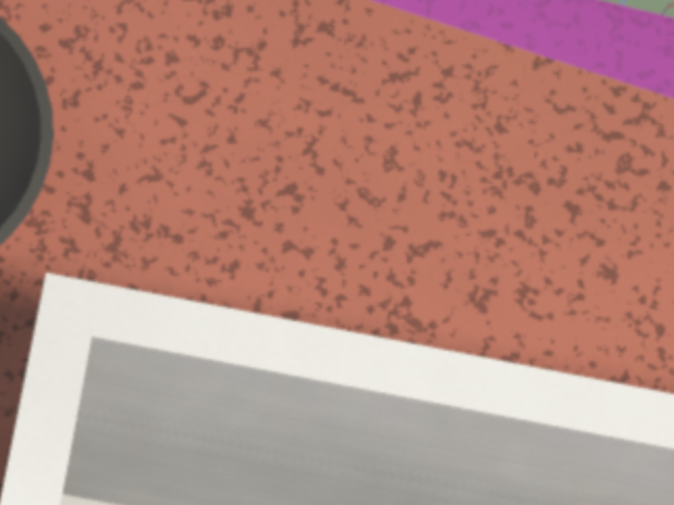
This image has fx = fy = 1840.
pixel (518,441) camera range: 33.1 centimeters
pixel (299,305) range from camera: 44.7 centimeters
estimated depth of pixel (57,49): 45.8 centimeters
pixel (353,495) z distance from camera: 38.1 centimeters
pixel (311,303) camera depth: 44.8 centimeters
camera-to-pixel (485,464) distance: 34.7 centimeters
